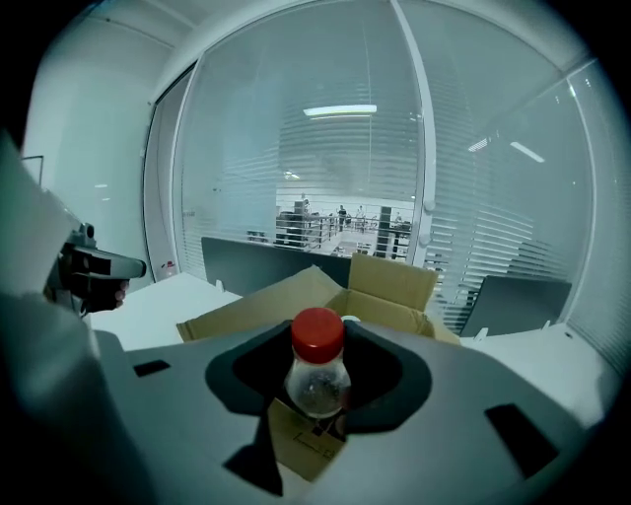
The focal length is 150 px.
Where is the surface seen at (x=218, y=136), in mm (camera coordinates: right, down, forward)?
(-472, -531, 534)

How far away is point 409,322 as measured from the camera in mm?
263

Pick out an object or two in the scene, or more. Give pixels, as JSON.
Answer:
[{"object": "clear red-capped bottle", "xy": [318, 379]}]

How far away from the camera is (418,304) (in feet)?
0.816

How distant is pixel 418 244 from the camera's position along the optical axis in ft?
1.242

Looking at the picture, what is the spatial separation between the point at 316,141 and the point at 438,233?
0.476 metres

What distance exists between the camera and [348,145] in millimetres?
408

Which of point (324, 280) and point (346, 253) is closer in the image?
point (324, 280)

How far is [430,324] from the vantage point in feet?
0.718

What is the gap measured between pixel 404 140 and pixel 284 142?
0.404 meters

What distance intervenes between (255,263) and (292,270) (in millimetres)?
152

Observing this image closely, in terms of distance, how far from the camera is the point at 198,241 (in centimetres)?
70.3

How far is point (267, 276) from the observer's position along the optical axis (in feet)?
1.726

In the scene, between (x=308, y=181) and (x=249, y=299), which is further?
(x=308, y=181)

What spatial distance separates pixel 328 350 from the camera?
0.081 m

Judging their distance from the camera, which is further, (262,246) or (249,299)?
(262,246)

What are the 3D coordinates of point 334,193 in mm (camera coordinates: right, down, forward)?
(57, -173, 462)

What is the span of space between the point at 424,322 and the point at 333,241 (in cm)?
34.8
